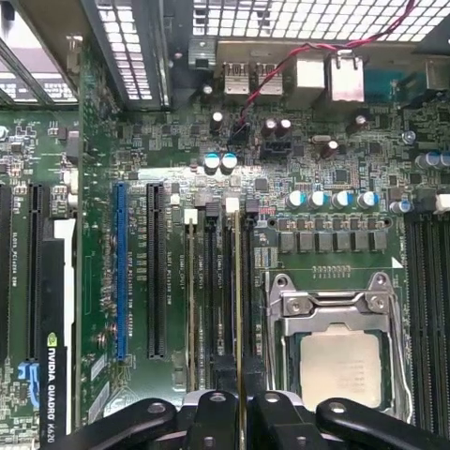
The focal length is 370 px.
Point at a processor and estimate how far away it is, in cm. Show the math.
Position in the image: (342, 366)
Endpoints: (300, 369), (380, 364)
Size in pixels = sqrt((380 - 300)^2 + (369 - 364)^2) = 80 px
True size: about 4.3 cm
Distance = focal length * true size / size in pixels = 370 * 4.3 / 80 = 19.9 cm
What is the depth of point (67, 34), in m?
0.134
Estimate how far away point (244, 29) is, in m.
0.166
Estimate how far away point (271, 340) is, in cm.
19.6
